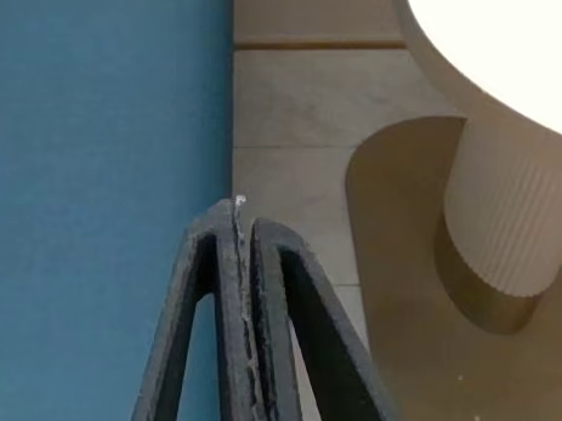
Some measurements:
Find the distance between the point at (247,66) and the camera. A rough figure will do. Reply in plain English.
Measured from the camera, the point at (247,66) is 176 centimeters away.

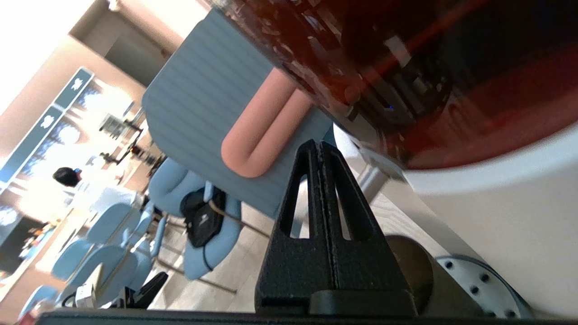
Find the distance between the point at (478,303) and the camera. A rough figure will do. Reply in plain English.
Measured from the camera, the point at (478,303) is 26 centimeters away.

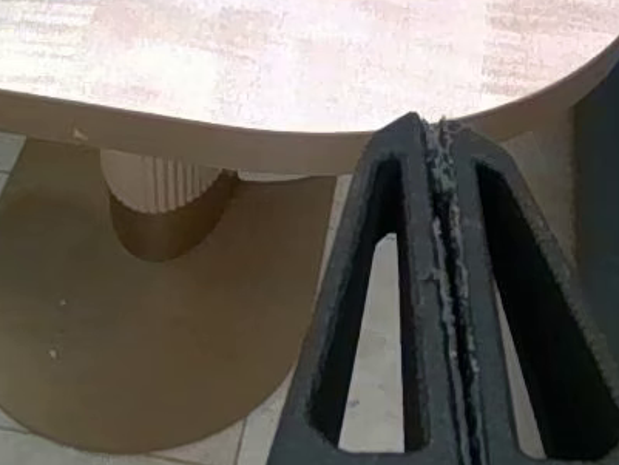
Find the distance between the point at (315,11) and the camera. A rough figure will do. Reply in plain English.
Measured from the camera, the point at (315,11) is 33 centimeters away.

